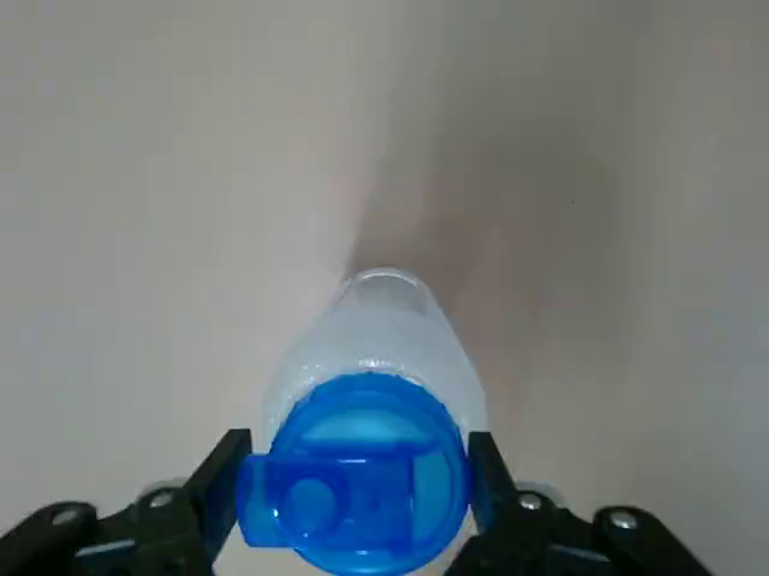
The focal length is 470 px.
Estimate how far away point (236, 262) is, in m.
0.37
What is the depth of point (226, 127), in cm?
35.4
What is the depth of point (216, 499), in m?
0.12
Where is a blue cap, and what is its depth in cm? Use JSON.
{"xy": [358, 486], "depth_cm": 12.7}
